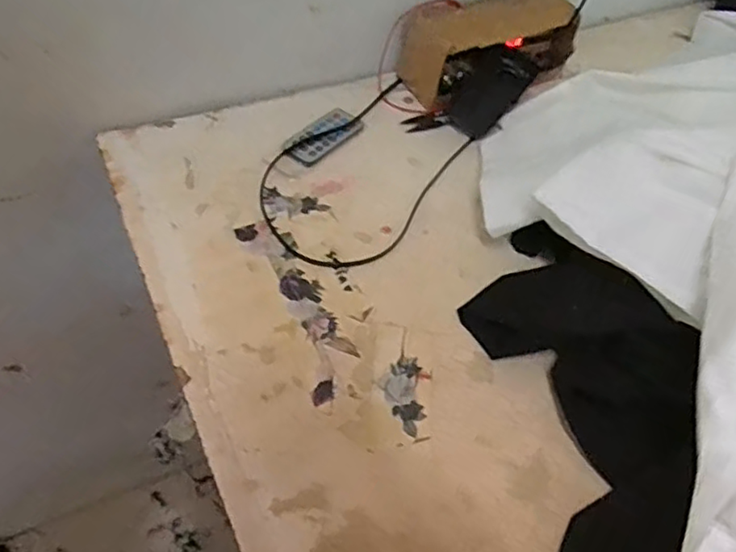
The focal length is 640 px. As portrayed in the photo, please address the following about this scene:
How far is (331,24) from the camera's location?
2.073 ft

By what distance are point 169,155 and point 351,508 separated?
35.4 cm

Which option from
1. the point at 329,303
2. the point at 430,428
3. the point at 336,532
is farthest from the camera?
the point at 329,303

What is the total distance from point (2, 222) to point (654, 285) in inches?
23.15

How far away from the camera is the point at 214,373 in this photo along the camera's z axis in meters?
0.46

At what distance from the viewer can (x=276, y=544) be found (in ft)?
1.28

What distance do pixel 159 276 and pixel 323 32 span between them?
0.980 feet

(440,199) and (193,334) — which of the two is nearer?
(193,334)

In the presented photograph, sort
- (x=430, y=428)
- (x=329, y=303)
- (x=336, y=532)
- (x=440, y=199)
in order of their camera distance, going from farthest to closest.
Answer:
(x=440, y=199), (x=329, y=303), (x=430, y=428), (x=336, y=532)

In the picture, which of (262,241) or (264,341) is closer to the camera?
(264,341)

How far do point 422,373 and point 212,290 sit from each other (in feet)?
0.57

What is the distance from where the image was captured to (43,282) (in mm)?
760

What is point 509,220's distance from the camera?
52.0 cm

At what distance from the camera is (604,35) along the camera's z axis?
78.4cm

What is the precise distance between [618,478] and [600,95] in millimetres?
347

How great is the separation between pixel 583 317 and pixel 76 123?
0.50 m

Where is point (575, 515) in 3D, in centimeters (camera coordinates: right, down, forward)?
(13.4, 15.5, 41.5)

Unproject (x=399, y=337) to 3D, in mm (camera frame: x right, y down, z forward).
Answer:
(24, 47, 492)

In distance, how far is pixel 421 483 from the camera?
0.42 meters

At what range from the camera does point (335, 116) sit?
62.6cm

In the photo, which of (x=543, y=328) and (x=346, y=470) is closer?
(x=346, y=470)

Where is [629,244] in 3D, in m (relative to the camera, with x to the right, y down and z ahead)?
(0.186, -0.023, 0.455)

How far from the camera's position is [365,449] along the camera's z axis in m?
0.44
